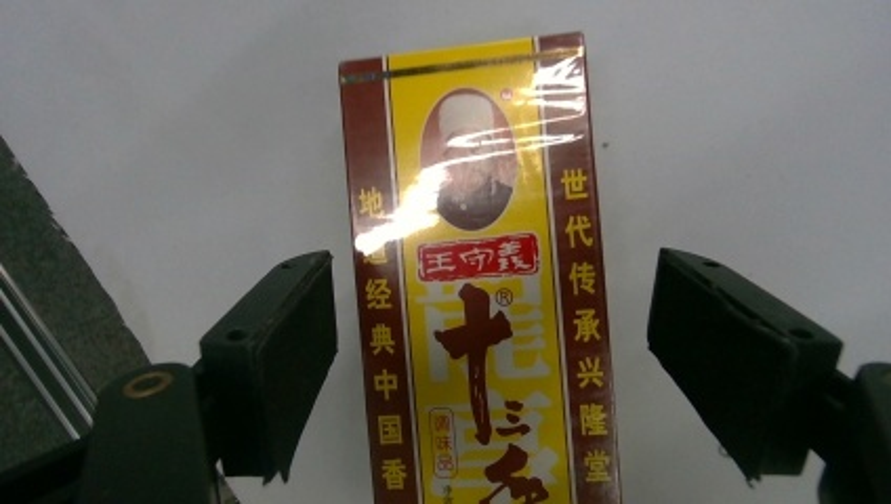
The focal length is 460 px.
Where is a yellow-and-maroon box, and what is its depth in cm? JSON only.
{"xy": [480, 295], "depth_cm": 10.5}
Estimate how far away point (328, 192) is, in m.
0.134
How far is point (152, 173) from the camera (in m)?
0.139
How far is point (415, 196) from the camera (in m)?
0.106
